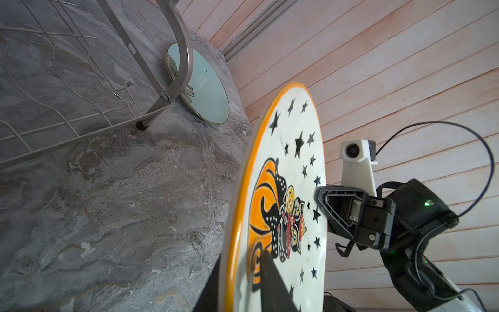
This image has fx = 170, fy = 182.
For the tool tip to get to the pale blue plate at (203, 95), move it 10.5 centimetres left, 2.3 centimetres up and 39.8 centimetres forward.
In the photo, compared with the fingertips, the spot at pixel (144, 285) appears lower.
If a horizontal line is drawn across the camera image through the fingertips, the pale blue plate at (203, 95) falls above it.
